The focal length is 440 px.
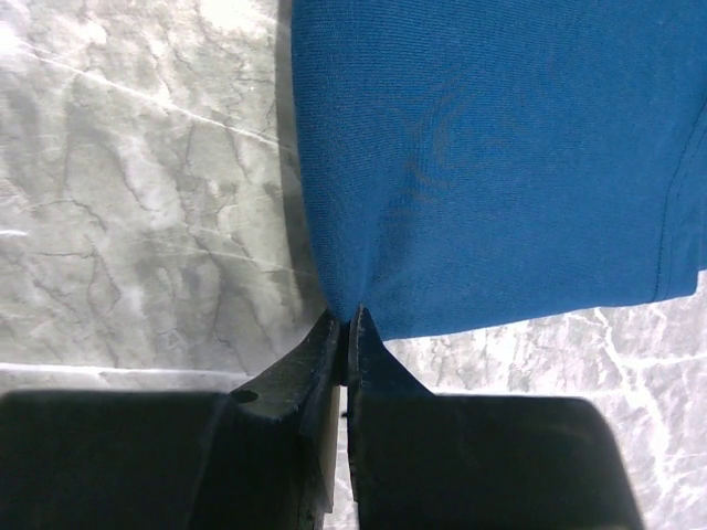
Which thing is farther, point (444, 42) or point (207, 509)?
point (444, 42)

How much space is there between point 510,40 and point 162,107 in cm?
10.6

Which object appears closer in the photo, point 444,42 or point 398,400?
point 398,400

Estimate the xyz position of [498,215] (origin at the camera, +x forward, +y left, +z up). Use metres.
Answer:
(0.163, -0.051, 0.018)

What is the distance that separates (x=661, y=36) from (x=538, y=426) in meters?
0.19

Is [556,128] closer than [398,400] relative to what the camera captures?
No

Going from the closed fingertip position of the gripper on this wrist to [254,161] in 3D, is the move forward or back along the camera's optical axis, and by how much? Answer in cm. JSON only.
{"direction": "back", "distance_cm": 2.6}

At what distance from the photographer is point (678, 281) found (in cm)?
22.8

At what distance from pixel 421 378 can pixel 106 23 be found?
157mm

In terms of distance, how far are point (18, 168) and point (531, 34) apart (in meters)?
0.15

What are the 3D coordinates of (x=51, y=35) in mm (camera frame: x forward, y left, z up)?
(95, 69, 50)

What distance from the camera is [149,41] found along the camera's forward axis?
0.10 meters

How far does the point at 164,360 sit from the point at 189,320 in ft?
0.05

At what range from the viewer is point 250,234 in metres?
0.13

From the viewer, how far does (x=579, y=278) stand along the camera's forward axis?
197 mm

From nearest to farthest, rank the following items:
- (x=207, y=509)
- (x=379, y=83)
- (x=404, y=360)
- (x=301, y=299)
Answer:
1. (x=207, y=509)
2. (x=379, y=83)
3. (x=301, y=299)
4. (x=404, y=360)

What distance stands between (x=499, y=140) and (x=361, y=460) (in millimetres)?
141

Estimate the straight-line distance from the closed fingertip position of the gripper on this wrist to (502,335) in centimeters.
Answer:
8.3

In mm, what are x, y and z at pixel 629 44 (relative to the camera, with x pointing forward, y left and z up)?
(156, -97, 79)

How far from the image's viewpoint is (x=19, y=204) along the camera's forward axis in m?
0.10

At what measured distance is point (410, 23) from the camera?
122mm

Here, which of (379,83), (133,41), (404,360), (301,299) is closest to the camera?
(133,41)

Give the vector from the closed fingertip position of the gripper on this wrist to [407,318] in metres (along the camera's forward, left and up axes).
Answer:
(0.014, -0.022, -0.002)

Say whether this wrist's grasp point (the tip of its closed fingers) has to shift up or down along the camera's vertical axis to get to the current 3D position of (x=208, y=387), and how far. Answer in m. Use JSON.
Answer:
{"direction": "down", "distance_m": 0.023}

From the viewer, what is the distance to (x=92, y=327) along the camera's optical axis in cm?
12.1

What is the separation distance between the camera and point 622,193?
7.37 inches

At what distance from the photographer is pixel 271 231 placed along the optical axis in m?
0.13
